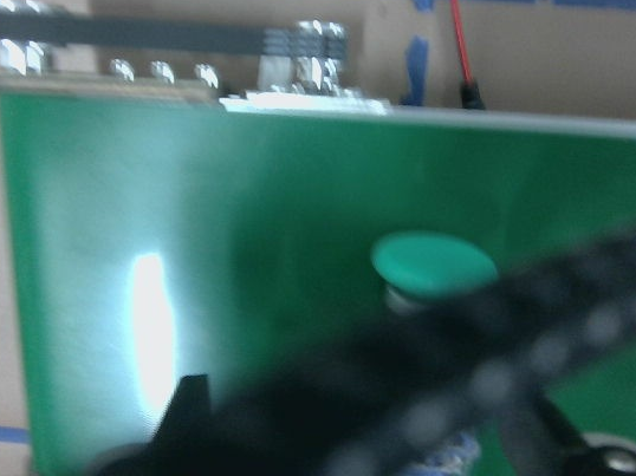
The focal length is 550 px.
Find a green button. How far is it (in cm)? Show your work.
Position in the image: (426, 263)
Edge pixels: (374, 265), (494, 265)
Apparent size = 494 - 374 = 120 px
True size ≈ 4.0 cm
Depth = focal length · true size / apparent size = 550 · 4.0 / 120 = 18.3 cm
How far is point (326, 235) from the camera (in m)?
0.187
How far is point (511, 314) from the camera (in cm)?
13.7
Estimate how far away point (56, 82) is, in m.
0.180
